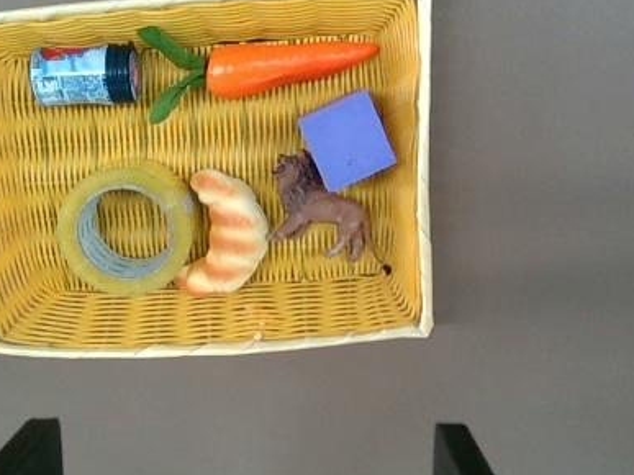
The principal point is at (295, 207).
Input: Estimate the camera-relative 3D coordinates of the tape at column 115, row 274. Units: meters. Axes: x right, y down, z forward.
Output: (-0.155, 0.058, 0.546)
Input: Camera-frame coordinates of the striped orange croissant toy (x right, y down, z forward), in meters?
Output: (-0.049, 0.032, 0.543)
Input: Tell me the coordinates of the toy carrot in the camera's frame of reference, where the axes are x right, y down, z forward, in meters.
Output: (-0.046, -0.111, 0.512)
